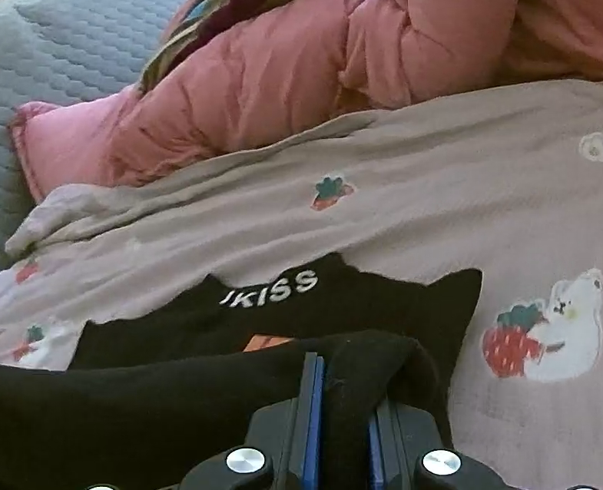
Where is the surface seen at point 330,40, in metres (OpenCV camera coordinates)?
(0.034, -0.262, 0.565)

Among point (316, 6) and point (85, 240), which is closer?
point (316, 6)

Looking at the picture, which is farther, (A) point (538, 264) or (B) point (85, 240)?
(B) point (85, 240)

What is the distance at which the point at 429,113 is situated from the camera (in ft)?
1.71

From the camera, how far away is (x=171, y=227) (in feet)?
2.10

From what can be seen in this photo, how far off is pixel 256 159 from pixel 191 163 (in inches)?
4.45

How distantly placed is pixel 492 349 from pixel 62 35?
1.26 m

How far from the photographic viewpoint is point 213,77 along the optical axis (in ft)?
2.12

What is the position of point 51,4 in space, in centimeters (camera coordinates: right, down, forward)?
(-70.8, -66.3, 105.3)

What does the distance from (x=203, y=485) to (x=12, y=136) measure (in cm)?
110.8

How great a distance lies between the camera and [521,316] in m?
0.29

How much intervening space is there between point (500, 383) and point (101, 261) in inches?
22.89

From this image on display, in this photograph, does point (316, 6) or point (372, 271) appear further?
point (316, 6)

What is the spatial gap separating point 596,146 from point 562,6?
0.638 ft

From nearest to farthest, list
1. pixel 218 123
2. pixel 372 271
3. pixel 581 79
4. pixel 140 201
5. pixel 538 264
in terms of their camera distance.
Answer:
pixel 538 264 < pixel 372 271 < pixel 581 79 < pixel 218 123 < pixel 140 201

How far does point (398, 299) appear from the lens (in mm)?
344

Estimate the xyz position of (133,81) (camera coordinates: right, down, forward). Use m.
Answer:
(-0.486, -0.463, 1.234)

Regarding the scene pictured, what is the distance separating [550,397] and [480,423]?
44 mm

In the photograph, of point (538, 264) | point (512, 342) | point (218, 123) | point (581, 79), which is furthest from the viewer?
point (218, 123)

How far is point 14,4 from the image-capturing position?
3.212ft

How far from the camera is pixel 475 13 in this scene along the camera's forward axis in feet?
1.47

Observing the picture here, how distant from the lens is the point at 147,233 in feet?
2.16

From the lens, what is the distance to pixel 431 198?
0.43m
